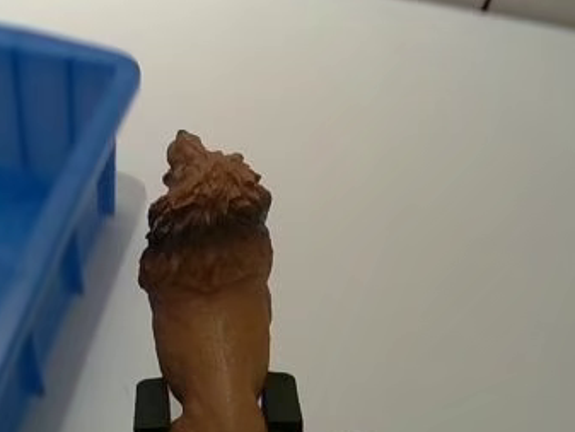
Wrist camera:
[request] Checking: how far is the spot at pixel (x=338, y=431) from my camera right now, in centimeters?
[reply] 25.6
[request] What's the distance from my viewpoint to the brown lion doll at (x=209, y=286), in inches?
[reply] 6.3
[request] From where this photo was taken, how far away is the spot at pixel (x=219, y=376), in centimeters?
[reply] 15.5
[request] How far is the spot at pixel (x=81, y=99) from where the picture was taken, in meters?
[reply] 0.273
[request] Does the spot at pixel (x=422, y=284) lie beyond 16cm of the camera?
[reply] Yes.
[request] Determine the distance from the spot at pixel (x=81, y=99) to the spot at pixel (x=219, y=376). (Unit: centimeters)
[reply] 16.2
